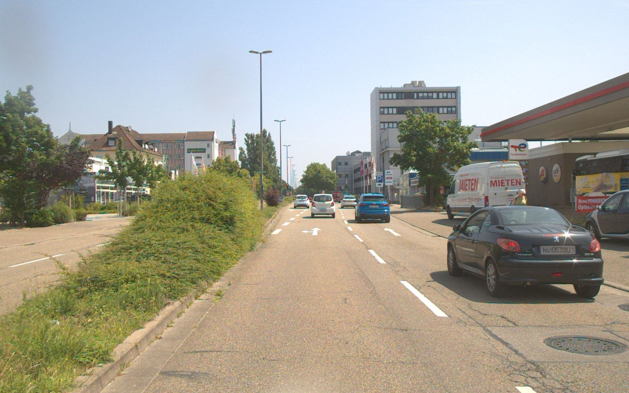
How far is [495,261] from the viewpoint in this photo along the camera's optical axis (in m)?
8.96

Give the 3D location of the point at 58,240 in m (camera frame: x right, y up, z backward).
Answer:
(-10.45, -1.71, -23.47)

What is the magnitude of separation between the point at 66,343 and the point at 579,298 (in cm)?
714

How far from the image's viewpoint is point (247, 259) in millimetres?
13532

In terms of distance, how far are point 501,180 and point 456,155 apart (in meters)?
20.9

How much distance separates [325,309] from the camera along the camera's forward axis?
778 cm

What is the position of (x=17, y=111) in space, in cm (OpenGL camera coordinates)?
(-1514, 413, -2936)

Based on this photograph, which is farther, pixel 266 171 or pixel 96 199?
pixel 96 199

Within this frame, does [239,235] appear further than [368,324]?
Yes

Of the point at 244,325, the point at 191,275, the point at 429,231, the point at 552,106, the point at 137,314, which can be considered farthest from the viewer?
the point at 552,106

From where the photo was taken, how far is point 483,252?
373 inches

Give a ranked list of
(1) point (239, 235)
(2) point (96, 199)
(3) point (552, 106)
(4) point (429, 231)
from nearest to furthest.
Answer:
(1) point (239, 235) < (4) point (429, 231) < (3) point (552, 106) < (2) point (96, 199)

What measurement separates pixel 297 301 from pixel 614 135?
133 feet

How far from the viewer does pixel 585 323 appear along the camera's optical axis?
6.78 m

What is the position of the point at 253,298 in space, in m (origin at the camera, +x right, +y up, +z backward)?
(-0.91, -1.44, -8.58)

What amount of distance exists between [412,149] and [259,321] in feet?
132

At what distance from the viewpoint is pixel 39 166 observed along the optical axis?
29809 mm

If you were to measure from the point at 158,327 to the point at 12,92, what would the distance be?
28.0 m

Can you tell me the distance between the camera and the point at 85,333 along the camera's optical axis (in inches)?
191

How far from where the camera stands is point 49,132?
30459 millimetres

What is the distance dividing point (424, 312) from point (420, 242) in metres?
11.4

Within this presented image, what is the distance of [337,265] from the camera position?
12668mm

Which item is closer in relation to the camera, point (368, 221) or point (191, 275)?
point (191, 275)
